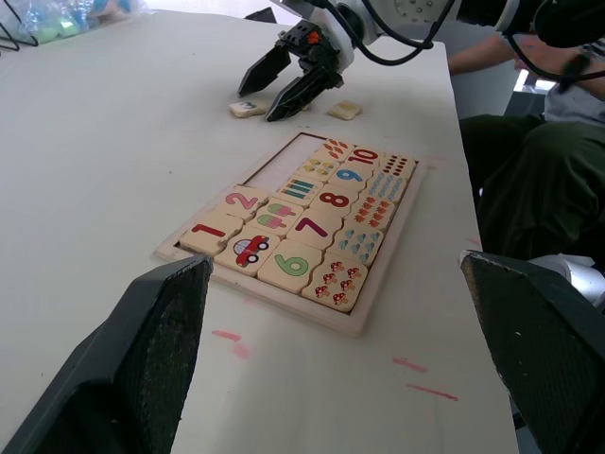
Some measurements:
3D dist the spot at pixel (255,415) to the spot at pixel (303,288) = 71 millimeters
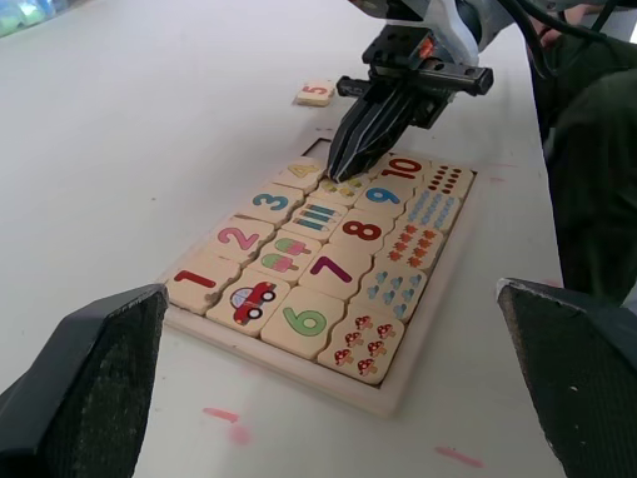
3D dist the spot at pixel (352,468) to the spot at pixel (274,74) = 377 millimeters
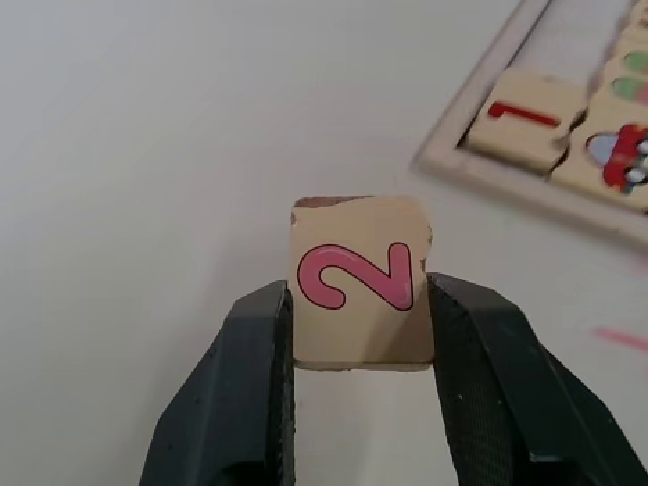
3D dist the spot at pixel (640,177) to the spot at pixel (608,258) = 28 millimeters
